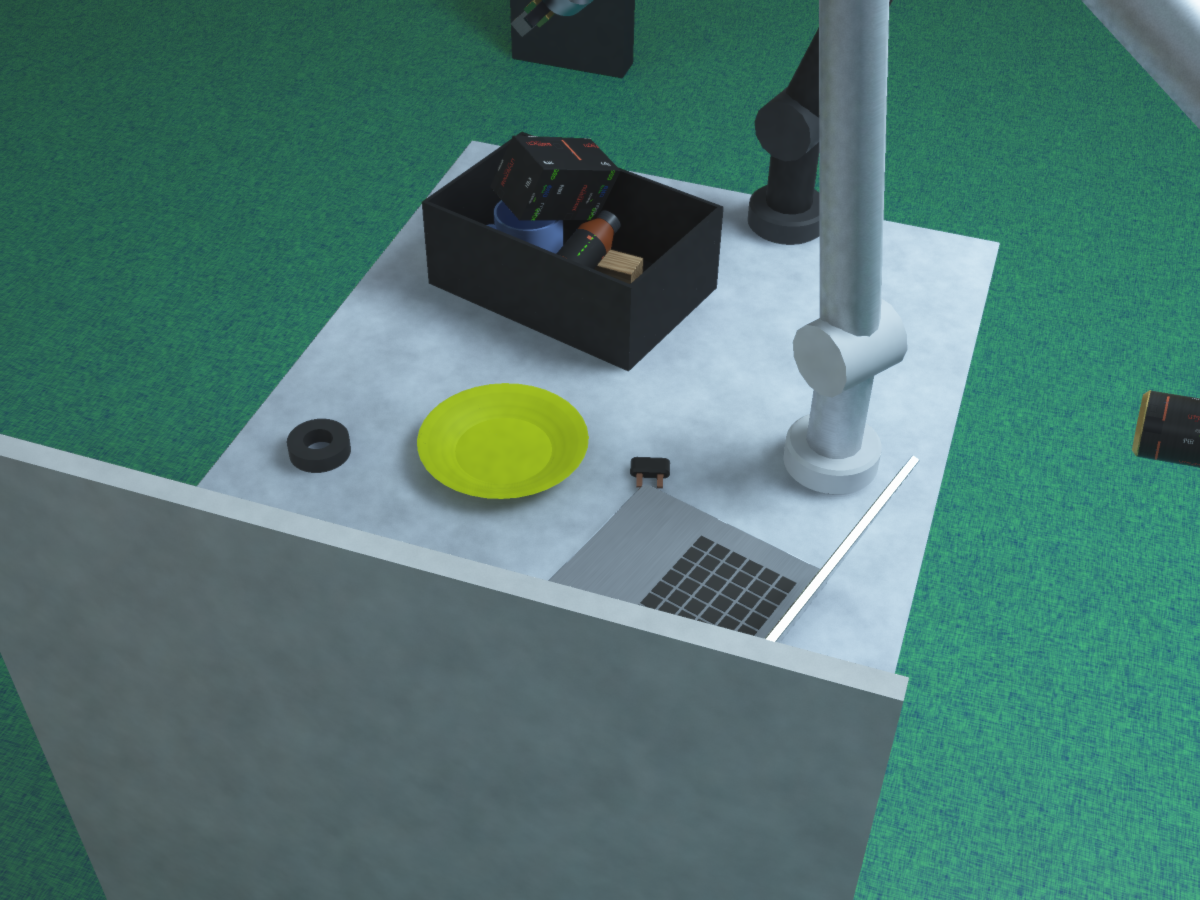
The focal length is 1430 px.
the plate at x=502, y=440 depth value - 1.56 m
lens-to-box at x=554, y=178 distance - 1.65 m
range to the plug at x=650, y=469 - 1.52 m
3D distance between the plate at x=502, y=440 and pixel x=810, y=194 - 0.56 m
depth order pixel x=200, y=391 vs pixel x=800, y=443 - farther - Pixel x=200, y=391
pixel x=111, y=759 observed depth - 1.33 m
